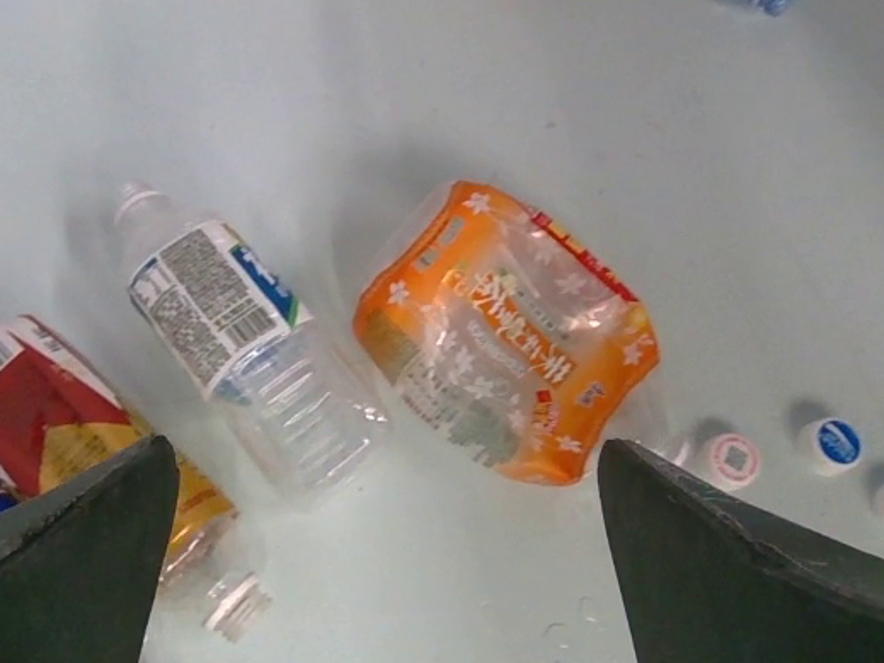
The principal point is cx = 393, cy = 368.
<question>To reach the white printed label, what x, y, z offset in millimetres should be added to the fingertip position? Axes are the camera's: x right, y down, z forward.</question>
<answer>(-70, -30, 192)</answer>
